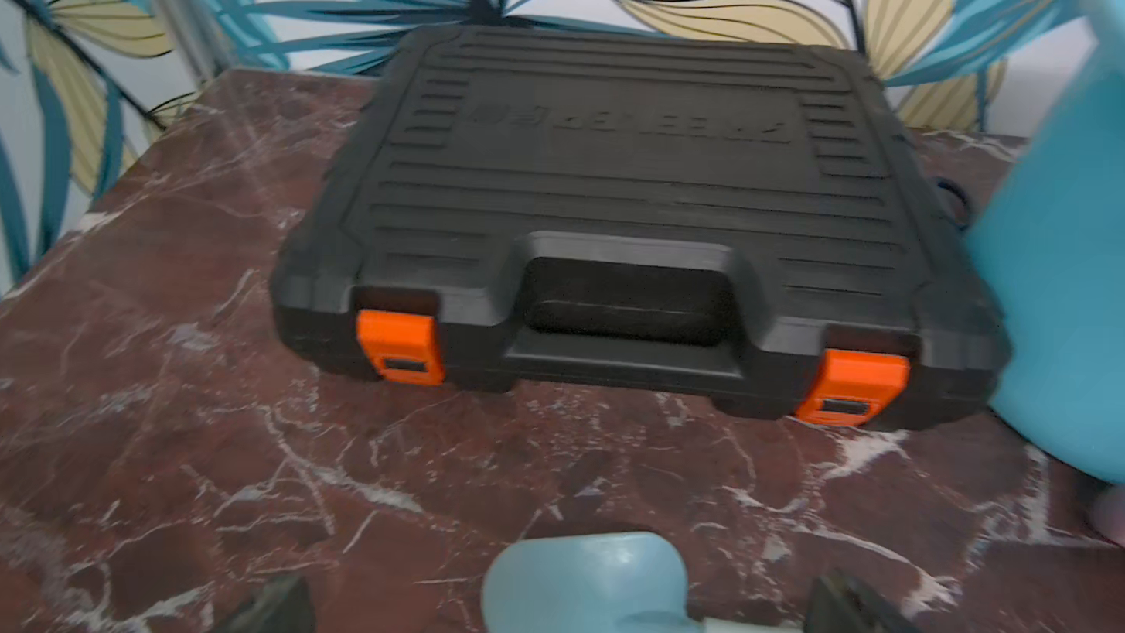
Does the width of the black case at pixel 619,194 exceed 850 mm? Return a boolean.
False

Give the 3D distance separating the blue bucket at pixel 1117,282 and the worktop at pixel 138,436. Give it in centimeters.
The distance is about 48.0 cm.

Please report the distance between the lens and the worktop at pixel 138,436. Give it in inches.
Close to 11.3 in.

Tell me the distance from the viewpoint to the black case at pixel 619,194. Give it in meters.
The black case at pixel 619,194 sits about 0.293 m away.

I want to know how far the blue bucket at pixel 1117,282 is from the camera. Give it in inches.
It's 8.6 in away.

